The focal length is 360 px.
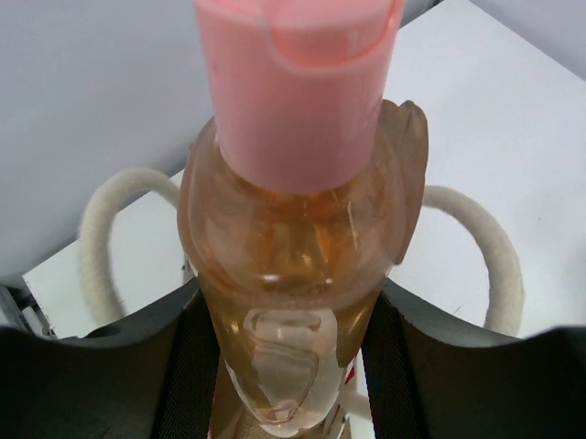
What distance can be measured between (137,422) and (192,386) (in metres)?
0.026

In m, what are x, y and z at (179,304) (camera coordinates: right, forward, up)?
(-0.031, 0.095, -0.022)

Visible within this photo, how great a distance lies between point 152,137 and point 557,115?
1.657 ft

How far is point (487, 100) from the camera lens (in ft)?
1.544

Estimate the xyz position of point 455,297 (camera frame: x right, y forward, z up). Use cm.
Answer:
(16.7, 37.2, -7.9)

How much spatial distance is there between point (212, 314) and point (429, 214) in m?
0.351

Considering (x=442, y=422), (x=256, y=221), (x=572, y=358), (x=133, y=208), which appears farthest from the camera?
(x=133, y=208)

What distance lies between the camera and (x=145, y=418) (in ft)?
0.225

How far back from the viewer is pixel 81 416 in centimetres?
5.2

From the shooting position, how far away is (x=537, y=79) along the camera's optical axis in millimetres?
486

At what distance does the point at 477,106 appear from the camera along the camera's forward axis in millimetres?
466

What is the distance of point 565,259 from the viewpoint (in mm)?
391

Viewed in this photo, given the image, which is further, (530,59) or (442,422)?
(530,59)

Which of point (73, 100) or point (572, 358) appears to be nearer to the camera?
point (572, 358)

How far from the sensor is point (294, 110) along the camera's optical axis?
74 mm

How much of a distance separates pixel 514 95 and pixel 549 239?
0.204 m

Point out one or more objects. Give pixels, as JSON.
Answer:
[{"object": "orange bottle", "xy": [293, 247]}]

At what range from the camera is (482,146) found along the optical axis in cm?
44.3
